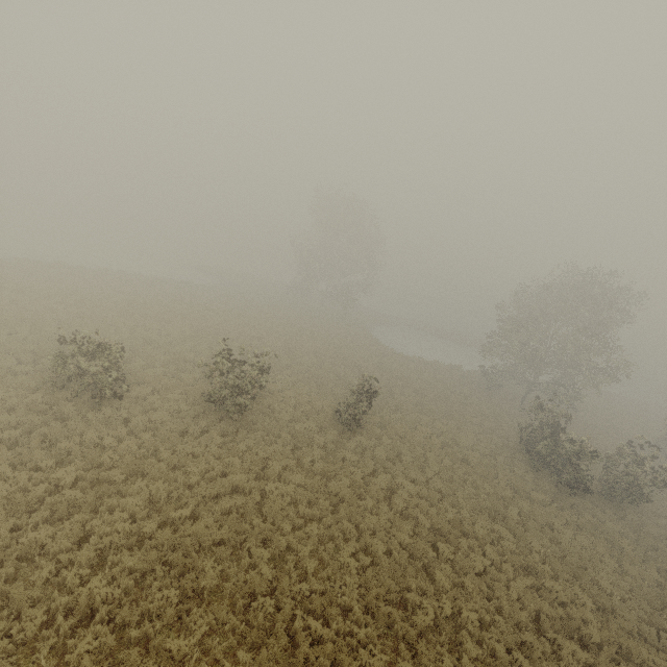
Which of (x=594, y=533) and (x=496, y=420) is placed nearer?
(x=594, y=533)

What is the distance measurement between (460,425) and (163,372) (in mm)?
19943

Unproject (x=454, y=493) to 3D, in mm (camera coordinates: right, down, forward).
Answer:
(5956, 7847, 16359)

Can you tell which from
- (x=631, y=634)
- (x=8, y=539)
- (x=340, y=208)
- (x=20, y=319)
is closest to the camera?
(x=8, y=539)

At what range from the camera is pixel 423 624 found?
9.22 metres

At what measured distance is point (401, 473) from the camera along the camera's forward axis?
16.2m

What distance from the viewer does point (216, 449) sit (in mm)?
13891

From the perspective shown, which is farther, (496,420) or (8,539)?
(496,420)

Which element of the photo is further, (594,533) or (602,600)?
(594,533)

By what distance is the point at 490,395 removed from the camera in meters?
34.7

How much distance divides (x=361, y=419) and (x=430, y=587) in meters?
8.54

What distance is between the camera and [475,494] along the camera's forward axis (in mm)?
16797

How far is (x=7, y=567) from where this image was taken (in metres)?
7.91

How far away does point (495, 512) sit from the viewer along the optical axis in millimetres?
15930

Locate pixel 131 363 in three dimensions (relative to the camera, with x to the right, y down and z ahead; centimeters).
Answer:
(-1154, 170, 1908)

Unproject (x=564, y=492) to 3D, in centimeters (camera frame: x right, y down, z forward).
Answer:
(1362, 937, 1967)

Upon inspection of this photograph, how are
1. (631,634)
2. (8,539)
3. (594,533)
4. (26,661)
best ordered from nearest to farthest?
1. (26,661)
2. (8,539)
3. (631,634)
4. (594,533)

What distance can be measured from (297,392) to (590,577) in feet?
51.5

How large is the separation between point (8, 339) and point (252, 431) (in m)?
13.6

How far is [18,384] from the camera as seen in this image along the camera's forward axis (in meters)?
14.0

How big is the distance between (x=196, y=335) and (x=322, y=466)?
15.6m
